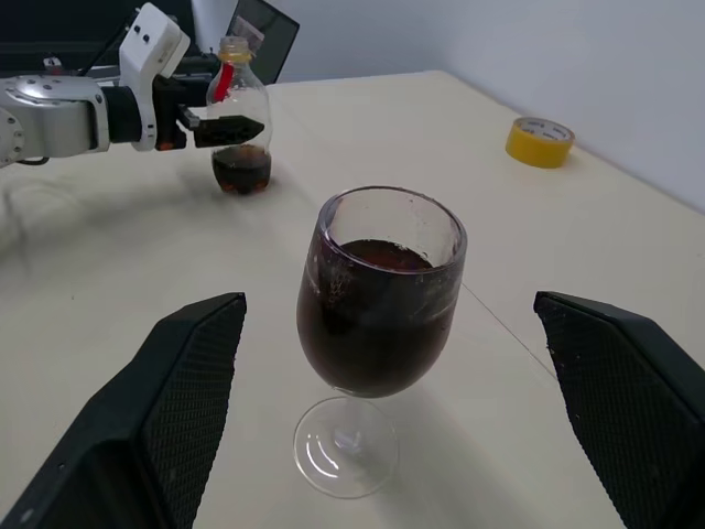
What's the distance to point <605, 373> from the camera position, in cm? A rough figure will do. Depth: 8cm.
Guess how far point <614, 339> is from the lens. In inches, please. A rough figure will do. Depth: 3in.
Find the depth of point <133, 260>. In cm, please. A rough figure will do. It's 36cm away.
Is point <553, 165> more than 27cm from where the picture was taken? Yes.
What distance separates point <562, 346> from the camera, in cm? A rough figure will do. Depth: 9cm.
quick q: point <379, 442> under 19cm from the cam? No.
